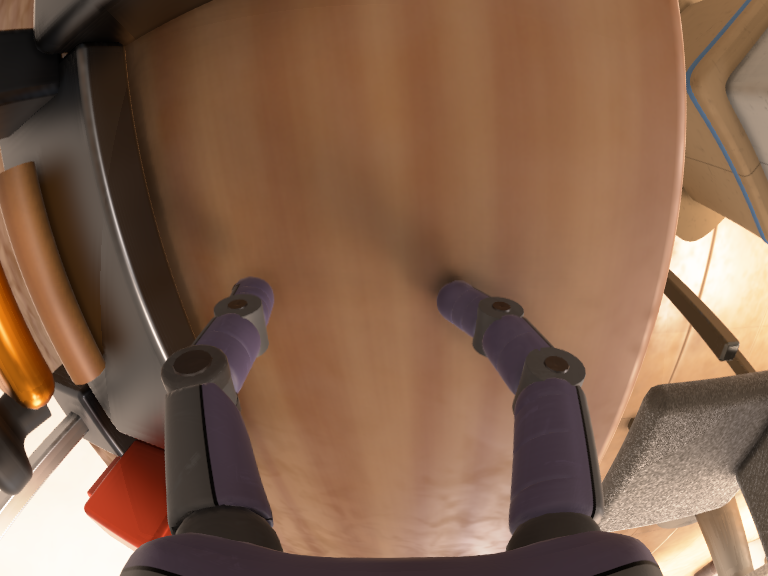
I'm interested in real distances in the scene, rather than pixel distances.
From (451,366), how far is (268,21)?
16.9 centimetres

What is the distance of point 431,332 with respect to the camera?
0.519ft

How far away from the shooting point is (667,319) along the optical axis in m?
0.903

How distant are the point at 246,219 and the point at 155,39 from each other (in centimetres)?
10.2

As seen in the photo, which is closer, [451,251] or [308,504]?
[451,251]

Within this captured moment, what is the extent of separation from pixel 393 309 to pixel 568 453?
10.4 cm

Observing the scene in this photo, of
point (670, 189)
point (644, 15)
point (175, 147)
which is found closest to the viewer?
point (644, 15)

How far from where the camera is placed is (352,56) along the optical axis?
11.1 centimetres

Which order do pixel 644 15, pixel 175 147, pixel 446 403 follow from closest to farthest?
pixel 644 15 → pixel 175 147 → pixel 446 403

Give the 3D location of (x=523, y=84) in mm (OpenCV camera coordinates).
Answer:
(48, -70, 105)

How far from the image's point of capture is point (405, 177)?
0.129 metres

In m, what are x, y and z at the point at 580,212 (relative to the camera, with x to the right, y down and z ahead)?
(0.075, -0.029, 0.121)

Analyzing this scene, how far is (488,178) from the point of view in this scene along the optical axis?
4.86 inches

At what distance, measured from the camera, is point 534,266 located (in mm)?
135

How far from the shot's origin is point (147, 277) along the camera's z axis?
0.482ft

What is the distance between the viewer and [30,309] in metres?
0.245

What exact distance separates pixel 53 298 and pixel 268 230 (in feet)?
0.418

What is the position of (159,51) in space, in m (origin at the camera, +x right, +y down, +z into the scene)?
(-0.103, -0.109, 0.118)

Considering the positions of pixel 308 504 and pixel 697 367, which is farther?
pixel 697 367

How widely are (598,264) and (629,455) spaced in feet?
2.353

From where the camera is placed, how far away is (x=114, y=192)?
0.124m

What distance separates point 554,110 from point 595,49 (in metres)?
0.030
